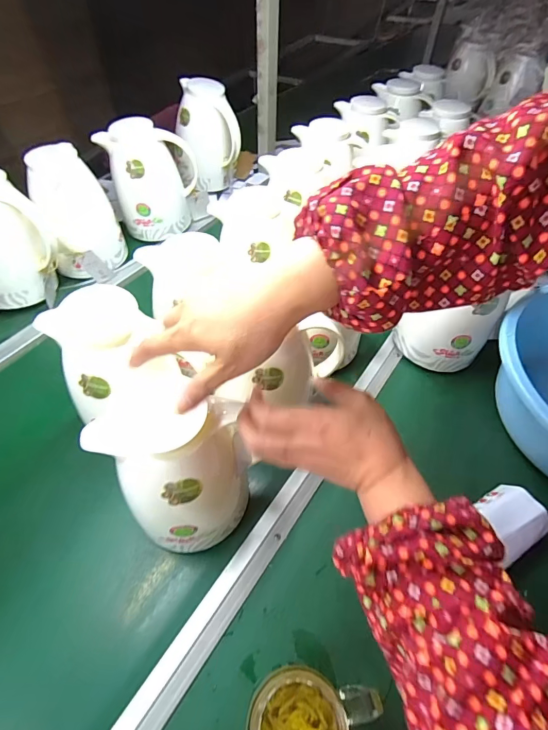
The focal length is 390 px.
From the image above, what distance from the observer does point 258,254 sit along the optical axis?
0.622m

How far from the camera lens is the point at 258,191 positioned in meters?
0.638

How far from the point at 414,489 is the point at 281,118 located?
1.644m

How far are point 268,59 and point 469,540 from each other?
1083 millimetres

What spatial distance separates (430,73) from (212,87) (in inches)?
26.37

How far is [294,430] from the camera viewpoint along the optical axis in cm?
32.5

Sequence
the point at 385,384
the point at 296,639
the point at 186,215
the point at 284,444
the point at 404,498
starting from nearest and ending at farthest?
the point at 404,498 < the point at 284,444 < the point at 296,639 < the point at 385,384 < the point at 186,215

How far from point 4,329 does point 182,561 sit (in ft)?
1.783

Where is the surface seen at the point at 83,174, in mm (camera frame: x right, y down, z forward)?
(-354, -354, 718)

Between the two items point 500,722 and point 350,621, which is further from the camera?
point 350,621

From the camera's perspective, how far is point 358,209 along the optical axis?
0.254 meters

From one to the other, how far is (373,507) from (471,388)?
1.381 ft

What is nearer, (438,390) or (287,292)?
(287,292)

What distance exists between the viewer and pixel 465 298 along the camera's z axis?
0.943 ft

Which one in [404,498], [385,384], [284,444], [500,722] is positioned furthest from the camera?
[385,384]

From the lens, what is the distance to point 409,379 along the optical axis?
648mm

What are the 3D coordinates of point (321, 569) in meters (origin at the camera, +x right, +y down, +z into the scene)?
(0.057, 0.249, 0.471)

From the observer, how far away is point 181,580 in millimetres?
465

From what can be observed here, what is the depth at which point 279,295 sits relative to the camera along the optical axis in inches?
10.77

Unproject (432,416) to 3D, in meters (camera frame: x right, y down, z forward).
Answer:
(0.250, 0.082, 0.611)

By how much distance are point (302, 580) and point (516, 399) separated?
0.390 m

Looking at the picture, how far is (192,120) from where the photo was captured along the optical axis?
90.0 centimetres

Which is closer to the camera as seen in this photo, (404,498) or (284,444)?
(404,498)
